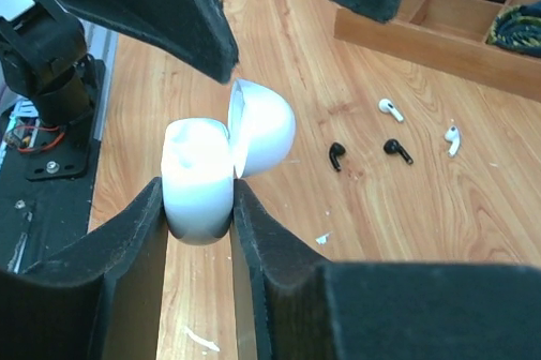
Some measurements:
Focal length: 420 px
Q1. If I'm looking into the lens and want the lid moved next to the white earbud @ (387, 107), do I move it to my right or left?
A. right
B. left
A1. B. left

Q2. If you read the photo like a line of Hebrew text, does the white earbud @ (387, 107) come before or after the middle?
A. before
B. after
A2. A. before

Q3. If a background remover erased everything farther away than the nearer of the lid and the white earbud @ (387, 107), would the lid survive?
A. yes
B. no
A3. A. yes

